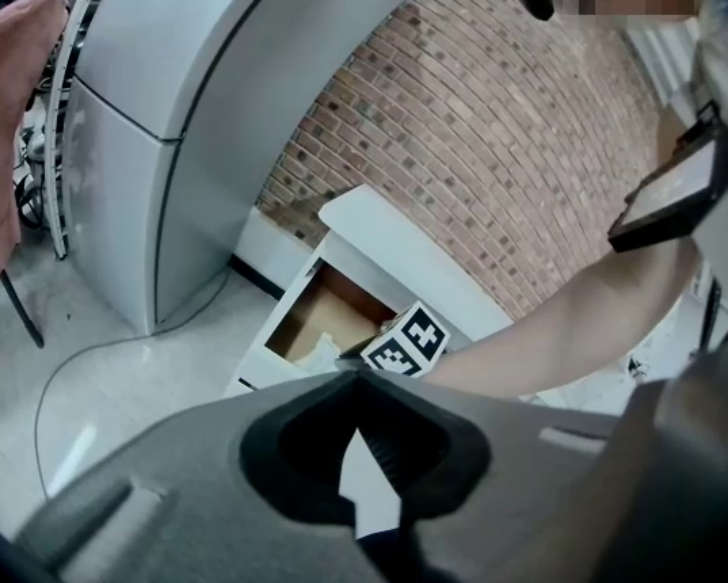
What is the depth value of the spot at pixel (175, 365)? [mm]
approx. 562 mm
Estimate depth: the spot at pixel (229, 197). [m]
approx. 0.542 m
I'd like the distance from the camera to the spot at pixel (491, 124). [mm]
approx. 570 mm
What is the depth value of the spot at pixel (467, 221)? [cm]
approx. 80.4 cm
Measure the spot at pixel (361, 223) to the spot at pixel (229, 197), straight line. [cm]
approx. 50.7 cm
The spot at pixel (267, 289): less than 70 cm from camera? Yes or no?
no
